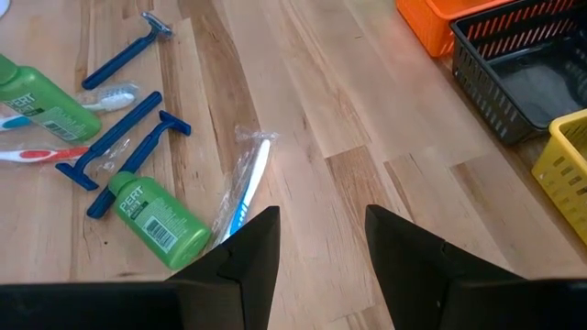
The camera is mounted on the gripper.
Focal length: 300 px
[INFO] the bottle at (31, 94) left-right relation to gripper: left
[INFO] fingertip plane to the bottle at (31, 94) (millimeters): 149
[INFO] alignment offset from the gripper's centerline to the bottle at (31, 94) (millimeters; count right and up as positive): (-231, 25)
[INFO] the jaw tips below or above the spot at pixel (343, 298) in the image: above
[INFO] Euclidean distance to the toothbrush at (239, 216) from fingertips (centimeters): 13.7
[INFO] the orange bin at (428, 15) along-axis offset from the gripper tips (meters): 0.191
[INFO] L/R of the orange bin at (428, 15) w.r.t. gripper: right
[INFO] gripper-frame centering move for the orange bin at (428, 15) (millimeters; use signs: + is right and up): (102, 88)
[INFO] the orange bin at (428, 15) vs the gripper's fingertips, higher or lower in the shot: higher
